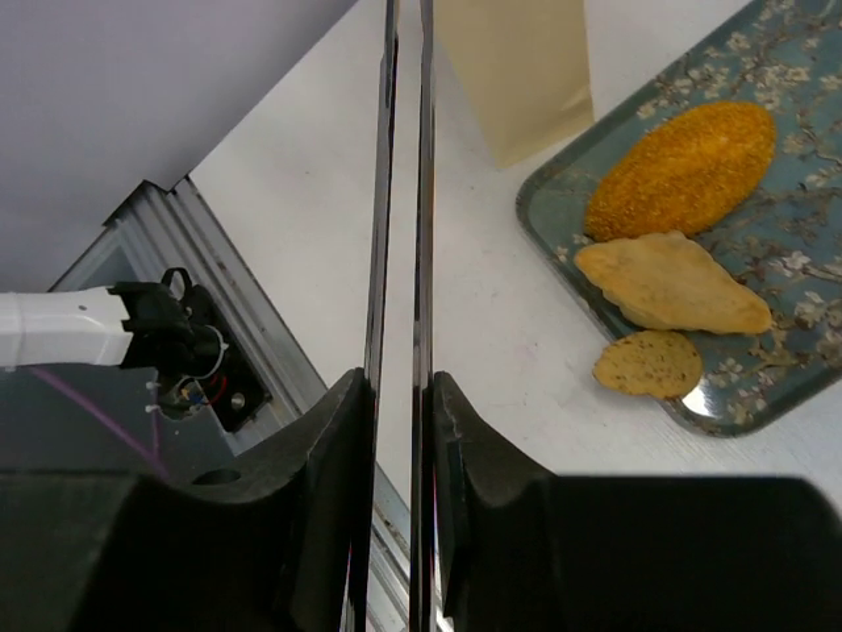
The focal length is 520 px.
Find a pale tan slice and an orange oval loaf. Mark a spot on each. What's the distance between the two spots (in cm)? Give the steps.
Pale tan slice: at (647, 362), depth ~ 41.9 cm
Orange oval loaf: at (697, 165), depth ~ 41.9 cm
Difference across the image ~ 16.7 cm
Depth difference = 41.9 - 41.9 = 0.0 cm
Straight-line distance = sqrt(difference across the image**2 + depth difference**2) = sqrt(16.7**2 + 0.0**2) = 16.7 cm
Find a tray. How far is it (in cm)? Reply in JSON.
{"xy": [776, 55], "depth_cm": 47.5}
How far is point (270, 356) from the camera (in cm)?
61.7
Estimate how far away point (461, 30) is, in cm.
38.0
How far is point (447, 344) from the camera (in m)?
0.535
